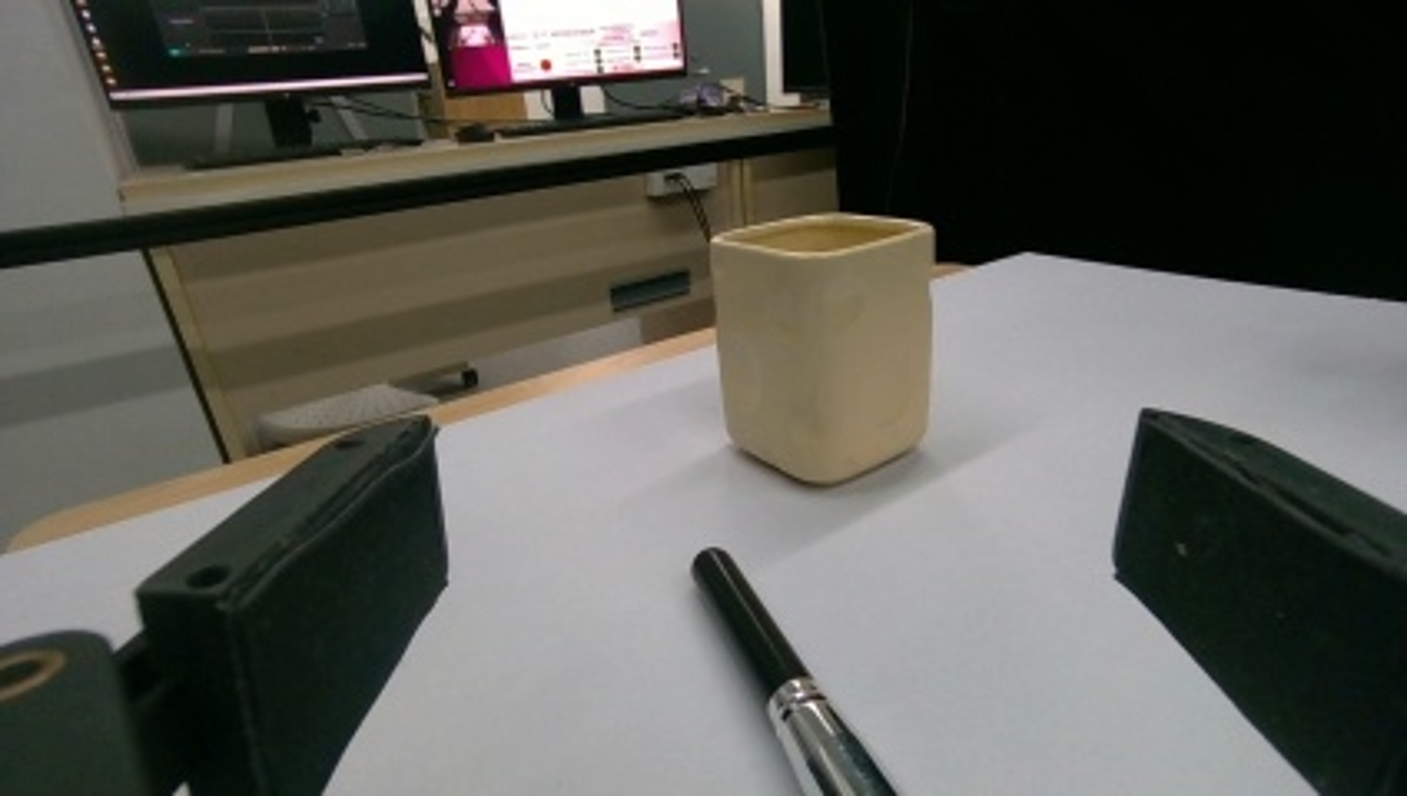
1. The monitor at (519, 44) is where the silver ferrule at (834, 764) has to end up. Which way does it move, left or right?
left
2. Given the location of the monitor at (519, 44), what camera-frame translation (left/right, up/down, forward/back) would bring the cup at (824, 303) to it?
49.3 cm to the left, 80.8 cm up and 142.0 cm forward
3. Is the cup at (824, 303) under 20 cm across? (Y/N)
Y
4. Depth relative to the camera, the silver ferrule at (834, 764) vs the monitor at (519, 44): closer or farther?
closer
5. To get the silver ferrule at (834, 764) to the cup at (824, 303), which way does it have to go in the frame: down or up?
up
